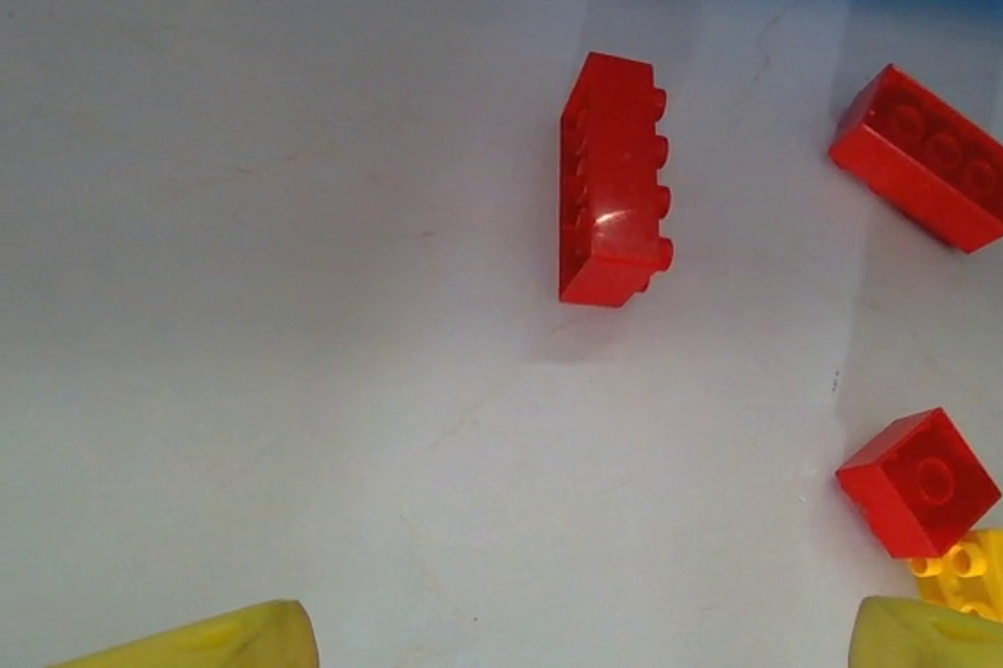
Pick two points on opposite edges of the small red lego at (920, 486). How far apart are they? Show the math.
Actual size ≈ 3.5 cm
Opposite edges: (869, 523), (969, 452)
Size in the image = sqrt((969 - 869)^2 + (523 - 452)^2) = 123 px
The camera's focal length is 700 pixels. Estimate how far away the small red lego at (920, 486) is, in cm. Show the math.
Distance from the camera = focal length * actual size / size in the image = 700 * 3.5 / 123 = 19.9 cm
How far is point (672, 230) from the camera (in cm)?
22.1
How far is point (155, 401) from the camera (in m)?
0.168
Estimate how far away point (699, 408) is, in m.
0.207
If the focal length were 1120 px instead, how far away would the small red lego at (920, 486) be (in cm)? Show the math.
Distance from the camera = focal length * actual size / size in the image = 1120 * 3.5 / 123 = 31.9 cm
